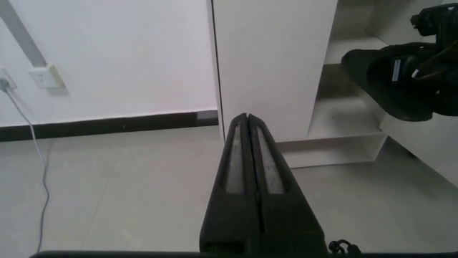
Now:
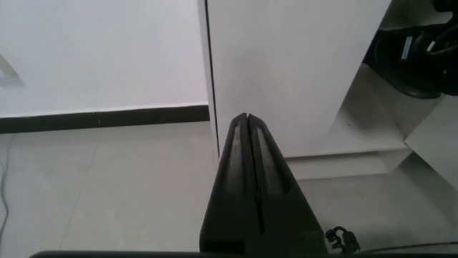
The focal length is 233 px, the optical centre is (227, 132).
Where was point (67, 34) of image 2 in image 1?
[108, 52]
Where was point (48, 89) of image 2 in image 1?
[86, 98]
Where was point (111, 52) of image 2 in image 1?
[140, 66]
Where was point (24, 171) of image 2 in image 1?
[62, 166]
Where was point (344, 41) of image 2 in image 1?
[310, 40]
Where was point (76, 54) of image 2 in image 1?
[113, 68]
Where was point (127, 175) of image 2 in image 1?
[147, 167]
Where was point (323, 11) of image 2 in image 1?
[291, 19]
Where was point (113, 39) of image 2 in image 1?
[142, 55]
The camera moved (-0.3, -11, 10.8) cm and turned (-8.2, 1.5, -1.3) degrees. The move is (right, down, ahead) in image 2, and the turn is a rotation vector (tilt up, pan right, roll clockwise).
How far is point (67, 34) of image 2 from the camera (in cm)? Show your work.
In image 1: (108, 52)
Lens distortion: small
Corrected for the turn = (108, 52) rotated by (8.2, -1.5, 1.3) degrees = (95, 8)
Parallax in x = 95 - 67 = 28 px
Pixels from centre = 95 - 227 = -132 px
Depth = (focal length · move right - pixels from centre · move ahead) / parallax = (233 · (-0.3) - (-132) · 10.8) / 28 = (-69.9 - (-1425.6)) / 28 = 1355.7 / 28 = 48.4 cm
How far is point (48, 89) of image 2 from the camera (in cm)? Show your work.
In image 1: (86, 98)
Lens distortion: small
Corrected for the turn = (86, 98) rotated by (8.2, -1.5, 1.3) degrees = (74, 59)
Parallax in y = 59 - 89 = -30 px
Pixels from centre = 59 - 132 = -73 px
Depth = (focal length · move down - pixels from centre · move ahead) / parallax = (233 · (-11) - (-73) · 10.8) / (-30) = (-2563 - (-788.4)) / (-30) = -1774.6 / (-30) = 59.2 cm
